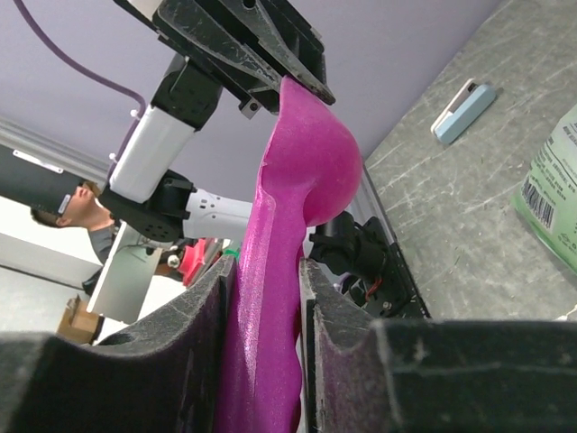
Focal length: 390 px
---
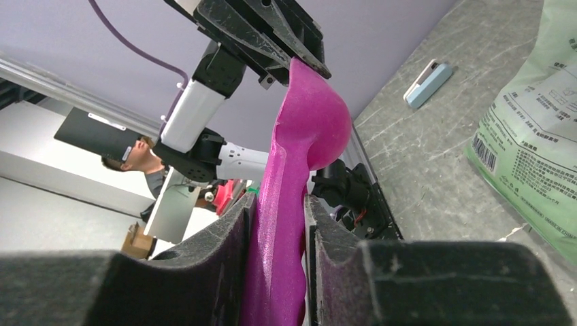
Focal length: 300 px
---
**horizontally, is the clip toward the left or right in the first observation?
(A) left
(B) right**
B

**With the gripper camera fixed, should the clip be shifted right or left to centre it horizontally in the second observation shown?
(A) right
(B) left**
B

